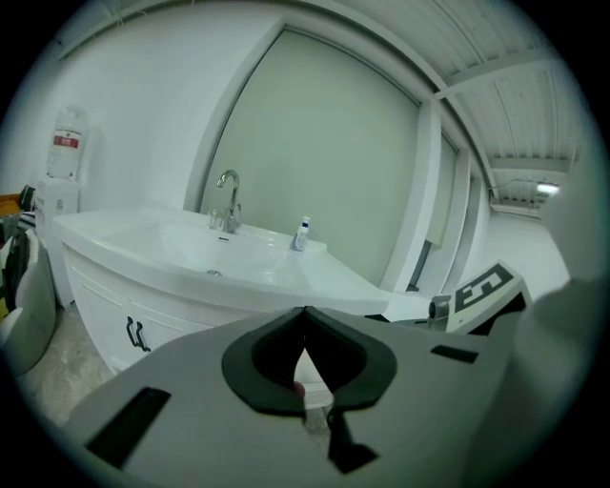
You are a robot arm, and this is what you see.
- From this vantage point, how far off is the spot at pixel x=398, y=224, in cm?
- 109.9cm
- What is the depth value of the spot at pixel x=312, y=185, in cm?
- 84.6cm
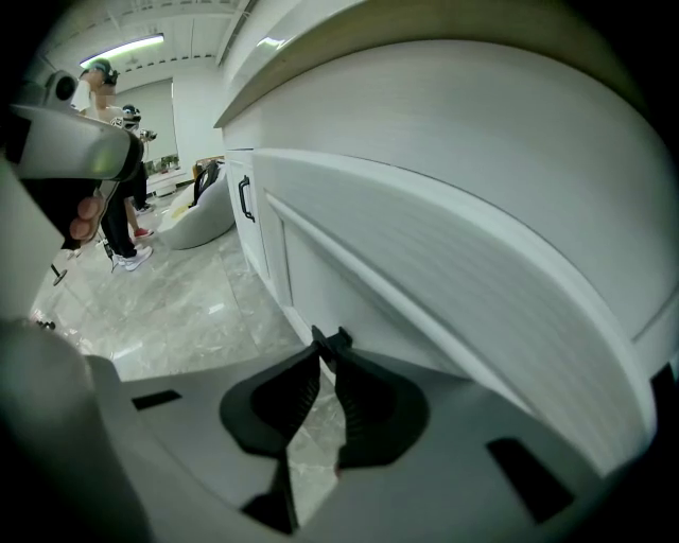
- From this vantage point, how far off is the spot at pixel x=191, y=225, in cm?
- 93.5cm
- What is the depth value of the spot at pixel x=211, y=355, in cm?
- 54.7cm
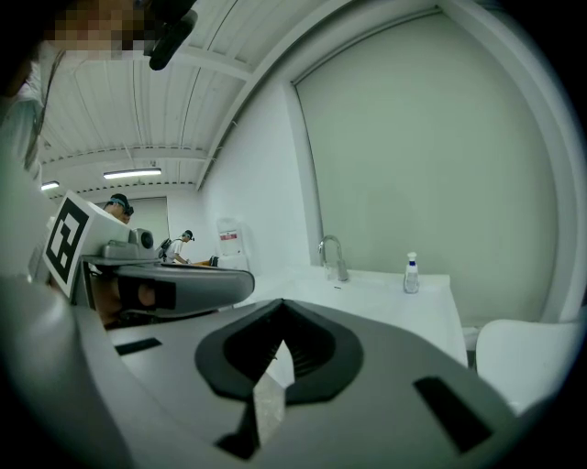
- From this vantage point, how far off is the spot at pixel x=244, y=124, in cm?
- 140.0cm
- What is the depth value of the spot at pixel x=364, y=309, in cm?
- 48.5cm
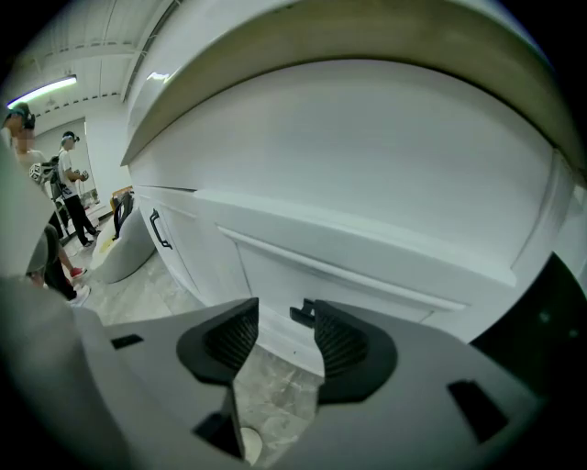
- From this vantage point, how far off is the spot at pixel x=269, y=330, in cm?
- 23.6cm
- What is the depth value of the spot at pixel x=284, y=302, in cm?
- 15.7cm
